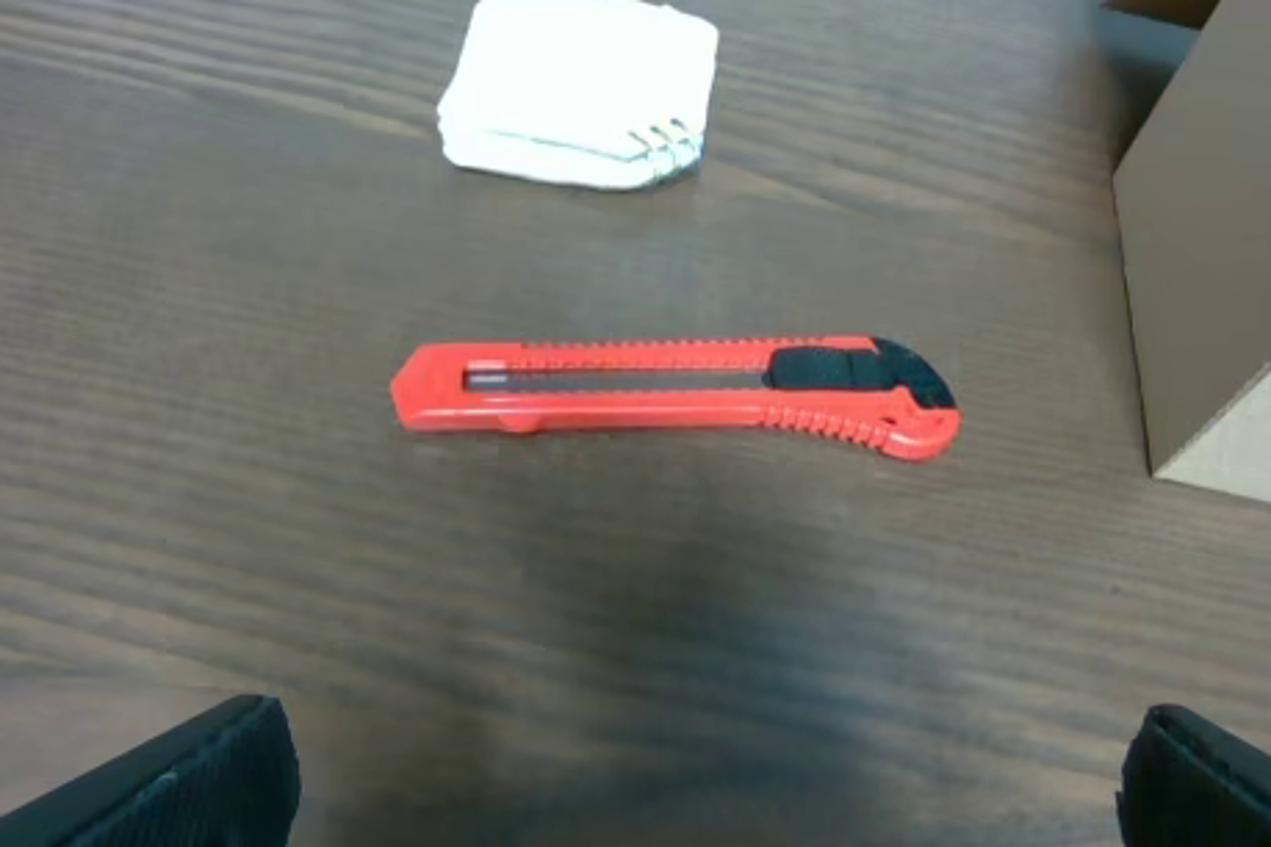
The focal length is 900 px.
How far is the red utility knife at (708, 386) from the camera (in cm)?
23.5
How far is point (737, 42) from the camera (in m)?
0.341
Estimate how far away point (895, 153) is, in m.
0.317
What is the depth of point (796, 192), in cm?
29.8
